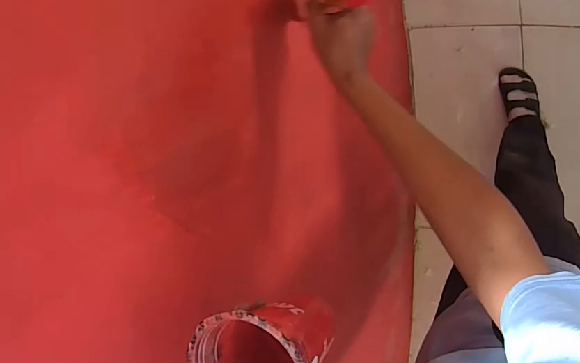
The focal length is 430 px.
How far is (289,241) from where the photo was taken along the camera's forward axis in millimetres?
593

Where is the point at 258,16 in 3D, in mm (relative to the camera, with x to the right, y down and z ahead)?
(-35, -194, 480)

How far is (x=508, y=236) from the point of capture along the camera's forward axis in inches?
12.25

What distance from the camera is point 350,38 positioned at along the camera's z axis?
414mm

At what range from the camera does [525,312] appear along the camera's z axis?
0.771 ft

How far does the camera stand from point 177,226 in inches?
15.56

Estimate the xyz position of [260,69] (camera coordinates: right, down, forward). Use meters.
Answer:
(-0.034, -0.135, 0.504)

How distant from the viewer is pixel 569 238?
516mm

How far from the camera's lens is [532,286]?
258 millimetres

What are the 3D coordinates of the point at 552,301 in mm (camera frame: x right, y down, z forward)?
(170, 77, 232)

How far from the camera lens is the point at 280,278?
57.6cm

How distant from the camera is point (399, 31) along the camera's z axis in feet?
3.558
